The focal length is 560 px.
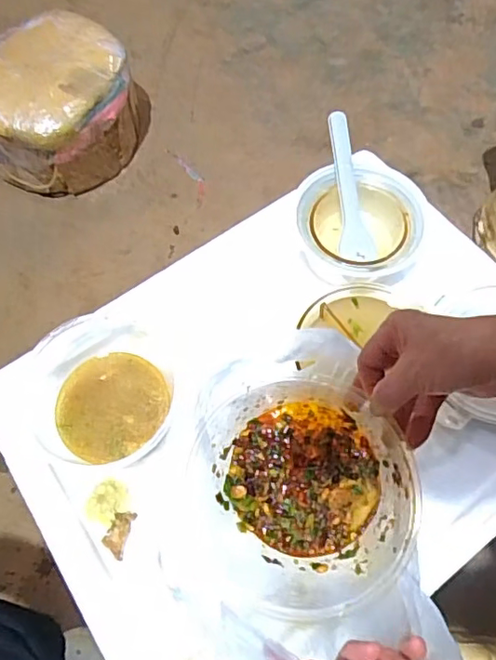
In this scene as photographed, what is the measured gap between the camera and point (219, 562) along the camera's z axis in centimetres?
60.3

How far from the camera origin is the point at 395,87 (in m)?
1.486

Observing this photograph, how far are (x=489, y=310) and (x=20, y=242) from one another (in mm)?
987

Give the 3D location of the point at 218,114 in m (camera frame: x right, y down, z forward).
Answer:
(-0.077, -0.555, 1.399)

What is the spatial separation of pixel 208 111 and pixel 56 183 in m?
0.441

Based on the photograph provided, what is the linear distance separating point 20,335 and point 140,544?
2.259ft

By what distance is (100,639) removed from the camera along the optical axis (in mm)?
556

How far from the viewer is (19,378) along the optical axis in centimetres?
64.5

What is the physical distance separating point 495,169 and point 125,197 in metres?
0.882

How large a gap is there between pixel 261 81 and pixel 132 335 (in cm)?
105.0

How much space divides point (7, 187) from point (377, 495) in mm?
1145

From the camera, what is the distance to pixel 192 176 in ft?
4.321

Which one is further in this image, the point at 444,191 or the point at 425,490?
the point at 444,191

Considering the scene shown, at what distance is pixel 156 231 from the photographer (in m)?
1.250

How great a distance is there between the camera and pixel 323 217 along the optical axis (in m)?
0.759

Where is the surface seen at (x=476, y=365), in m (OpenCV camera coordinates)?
(0.136, 0.021, 0.339)

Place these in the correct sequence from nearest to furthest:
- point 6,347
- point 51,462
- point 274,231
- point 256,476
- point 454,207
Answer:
point 256,476 → point 51,462 → point 274,231 → point 6,347 → point 454,207

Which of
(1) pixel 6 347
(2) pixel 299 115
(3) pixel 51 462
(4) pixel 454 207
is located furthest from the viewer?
(2) pixel 299 115

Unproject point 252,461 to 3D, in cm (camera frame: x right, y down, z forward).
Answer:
(0.4, 11.2, 48.2)

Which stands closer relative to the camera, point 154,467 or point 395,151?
point 154,467

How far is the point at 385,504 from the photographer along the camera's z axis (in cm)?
44.3

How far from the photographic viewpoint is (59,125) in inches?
42.52

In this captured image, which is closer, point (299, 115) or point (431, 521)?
point (431, 521)
